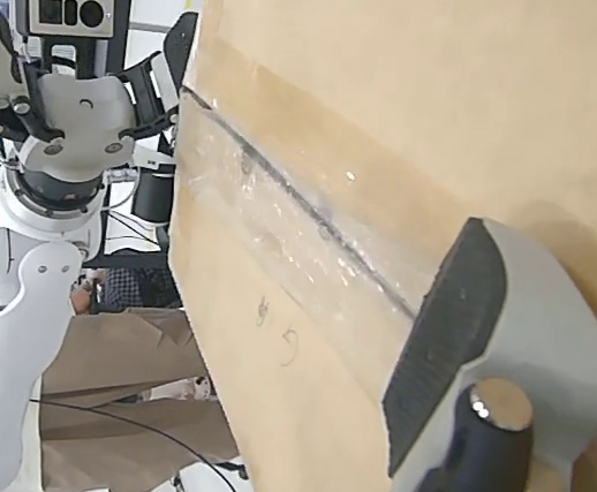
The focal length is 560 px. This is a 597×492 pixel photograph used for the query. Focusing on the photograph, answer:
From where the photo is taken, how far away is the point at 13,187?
0.351 metres

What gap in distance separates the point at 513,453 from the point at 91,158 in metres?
0.307

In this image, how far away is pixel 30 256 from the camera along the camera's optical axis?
0.391 metres

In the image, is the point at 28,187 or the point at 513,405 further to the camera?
the point at 28,187

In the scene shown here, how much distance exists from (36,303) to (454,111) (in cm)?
39.2

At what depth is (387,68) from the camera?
145 millimetres

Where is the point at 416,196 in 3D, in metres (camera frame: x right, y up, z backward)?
(0.027, 0.011, -0.139)

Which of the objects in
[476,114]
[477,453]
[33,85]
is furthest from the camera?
[33,85]

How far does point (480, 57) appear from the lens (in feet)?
0.392

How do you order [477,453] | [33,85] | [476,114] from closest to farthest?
[477,453] → [476,114] → [33,85]

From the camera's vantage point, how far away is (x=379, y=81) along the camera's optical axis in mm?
148

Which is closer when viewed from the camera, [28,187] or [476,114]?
[476,114]

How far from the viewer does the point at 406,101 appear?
0.458 feet

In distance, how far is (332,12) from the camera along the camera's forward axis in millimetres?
164

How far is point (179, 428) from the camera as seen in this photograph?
982 mm

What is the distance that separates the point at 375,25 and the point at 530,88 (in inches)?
2.08

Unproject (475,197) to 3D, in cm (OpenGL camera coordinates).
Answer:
(3.6, 1.0, -12.3)

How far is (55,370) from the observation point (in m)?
0.885

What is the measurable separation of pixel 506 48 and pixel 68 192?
0.309 metres

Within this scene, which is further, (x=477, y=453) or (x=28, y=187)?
(x=28, y=187)

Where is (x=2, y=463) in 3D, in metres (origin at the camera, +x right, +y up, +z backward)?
(-0.288, -0.217, -0.518)

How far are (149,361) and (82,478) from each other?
0.695 ft
